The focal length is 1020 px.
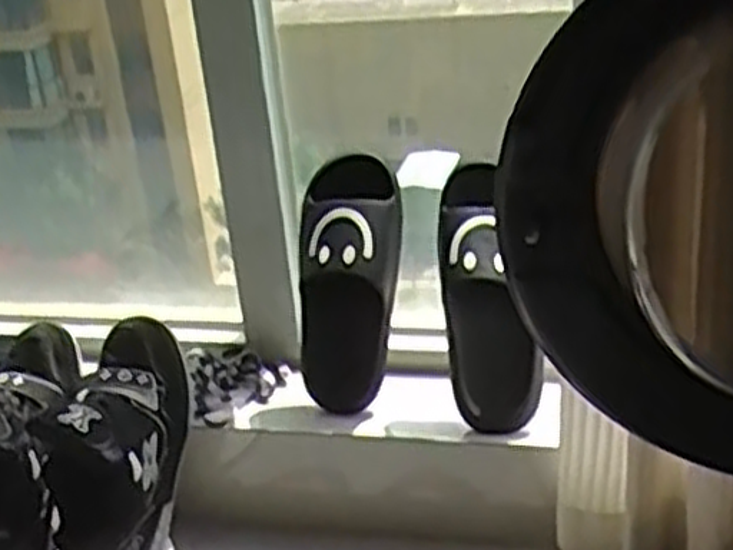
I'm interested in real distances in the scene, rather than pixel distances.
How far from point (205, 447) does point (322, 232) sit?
250 millimetres

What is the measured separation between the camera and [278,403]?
1.090 meters

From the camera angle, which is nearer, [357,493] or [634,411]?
[634,411]

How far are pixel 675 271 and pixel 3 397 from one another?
0.637 metres

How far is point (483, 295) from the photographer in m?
1.024

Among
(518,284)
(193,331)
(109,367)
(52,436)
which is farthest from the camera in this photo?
(193,331)

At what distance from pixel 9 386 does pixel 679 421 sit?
0.627 m

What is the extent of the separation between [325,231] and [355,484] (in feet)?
0.912

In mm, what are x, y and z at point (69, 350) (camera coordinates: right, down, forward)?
(-304, 77, 1038)

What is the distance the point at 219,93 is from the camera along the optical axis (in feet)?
3.420

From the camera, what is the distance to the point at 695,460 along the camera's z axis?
2.916 ft

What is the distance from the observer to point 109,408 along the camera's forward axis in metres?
0.973

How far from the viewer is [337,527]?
1.110 metres

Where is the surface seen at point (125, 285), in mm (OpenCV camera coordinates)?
(-316, 14, 1330)

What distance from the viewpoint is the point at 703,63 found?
0.793 meters

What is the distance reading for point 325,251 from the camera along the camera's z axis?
1.045 metres

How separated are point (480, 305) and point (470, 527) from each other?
26.3cm

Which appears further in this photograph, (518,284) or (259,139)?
(259,139)

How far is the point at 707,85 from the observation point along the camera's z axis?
31.38 inches

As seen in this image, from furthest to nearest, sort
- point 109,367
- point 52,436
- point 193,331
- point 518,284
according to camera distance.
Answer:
point 193,331, point 109,367, point 52,436, point 518,284

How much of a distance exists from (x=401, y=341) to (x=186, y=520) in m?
0.290

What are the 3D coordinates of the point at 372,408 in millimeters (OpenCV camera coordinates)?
(7, 138, 1052)

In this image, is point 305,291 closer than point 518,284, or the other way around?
point 518,284
